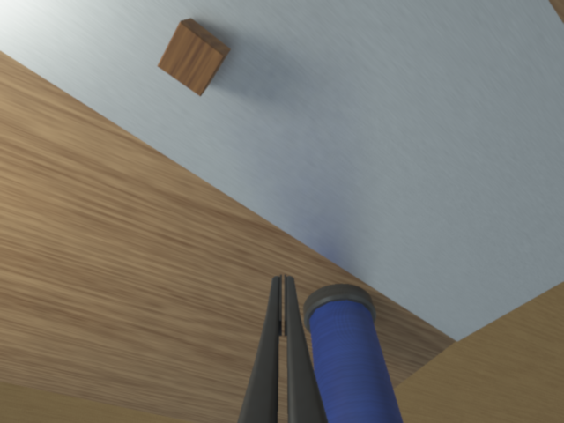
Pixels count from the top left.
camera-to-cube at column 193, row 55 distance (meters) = 0.22
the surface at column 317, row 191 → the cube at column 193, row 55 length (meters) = 0.16
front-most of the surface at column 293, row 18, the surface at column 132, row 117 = surface at column 293, row 18
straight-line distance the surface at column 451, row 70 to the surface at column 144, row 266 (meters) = 0.36
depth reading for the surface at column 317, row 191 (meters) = 0.32
